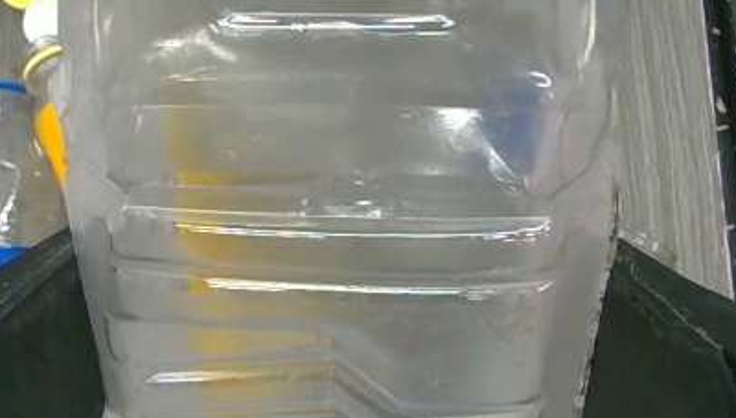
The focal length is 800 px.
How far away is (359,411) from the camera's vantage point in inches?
4.45

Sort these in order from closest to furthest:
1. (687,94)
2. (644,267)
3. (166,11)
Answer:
(166,11) < (644,267) < (687,94)

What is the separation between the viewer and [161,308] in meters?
0.106

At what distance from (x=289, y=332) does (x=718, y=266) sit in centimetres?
28.2

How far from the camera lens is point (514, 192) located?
0.098 meters

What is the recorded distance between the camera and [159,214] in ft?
0.325

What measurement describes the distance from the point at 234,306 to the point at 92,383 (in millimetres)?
40

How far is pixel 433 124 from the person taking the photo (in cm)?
9.5

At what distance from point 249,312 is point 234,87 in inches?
1.19

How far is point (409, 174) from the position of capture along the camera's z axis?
0.096 metres

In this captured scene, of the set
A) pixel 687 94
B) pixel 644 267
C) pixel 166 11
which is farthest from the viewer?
pixel 687 94

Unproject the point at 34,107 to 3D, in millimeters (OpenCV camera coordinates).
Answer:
(-158, -48, 369)

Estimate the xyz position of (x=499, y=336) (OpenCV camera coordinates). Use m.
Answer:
(0.017, 0.016, 0.107)

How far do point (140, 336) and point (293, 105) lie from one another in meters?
0.040

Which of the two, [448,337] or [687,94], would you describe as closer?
[448,337]

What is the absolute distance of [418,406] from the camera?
0.112 metres

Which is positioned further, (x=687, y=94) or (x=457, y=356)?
(x=687, y=94)

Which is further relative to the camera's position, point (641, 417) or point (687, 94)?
point (687, 94)

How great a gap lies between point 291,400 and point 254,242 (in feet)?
0.084

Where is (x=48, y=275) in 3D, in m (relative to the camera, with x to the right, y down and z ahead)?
(-0.044, 0.009, 0.111)

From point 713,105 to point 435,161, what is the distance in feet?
0.953

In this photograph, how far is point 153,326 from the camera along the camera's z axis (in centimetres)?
10.8

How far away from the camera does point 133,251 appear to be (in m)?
0.102
